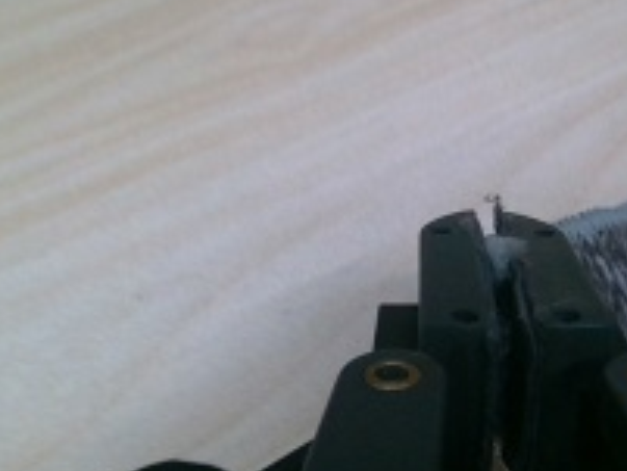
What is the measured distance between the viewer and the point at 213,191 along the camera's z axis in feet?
0.497

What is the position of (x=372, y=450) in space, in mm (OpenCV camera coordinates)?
(6, 20, 63)

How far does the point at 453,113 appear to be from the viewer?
15.5cm

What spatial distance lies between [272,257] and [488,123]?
0.191 feet

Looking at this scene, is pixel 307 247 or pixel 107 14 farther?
pixel 107 14

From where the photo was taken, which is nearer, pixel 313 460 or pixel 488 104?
pixel 313 460

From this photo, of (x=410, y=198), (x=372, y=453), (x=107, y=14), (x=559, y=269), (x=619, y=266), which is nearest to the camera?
(x=372, y=453)

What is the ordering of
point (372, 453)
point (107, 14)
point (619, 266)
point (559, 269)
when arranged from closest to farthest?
point (372, 453) < point (559, 269) < point (619, 266) < point (107, 14)

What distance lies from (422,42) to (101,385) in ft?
0.344

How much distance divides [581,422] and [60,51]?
145 mm

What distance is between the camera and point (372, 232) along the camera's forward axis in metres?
0.145

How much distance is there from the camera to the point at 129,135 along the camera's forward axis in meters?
0.159

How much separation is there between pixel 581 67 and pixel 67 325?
12.9 cm

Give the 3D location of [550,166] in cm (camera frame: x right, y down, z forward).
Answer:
(5.4, -1.6, 14.7)

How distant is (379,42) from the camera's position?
0.165m

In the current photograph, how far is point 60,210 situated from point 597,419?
0.390 ft

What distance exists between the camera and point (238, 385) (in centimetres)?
13.4

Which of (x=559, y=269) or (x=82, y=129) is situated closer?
(x=559, y=269)

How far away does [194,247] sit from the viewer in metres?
0.146

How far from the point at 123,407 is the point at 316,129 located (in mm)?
71

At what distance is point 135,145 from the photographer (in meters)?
0.158

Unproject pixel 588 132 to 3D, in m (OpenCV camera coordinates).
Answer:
(0.064, -0.024, 0.151)

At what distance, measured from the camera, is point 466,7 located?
0.168 metres
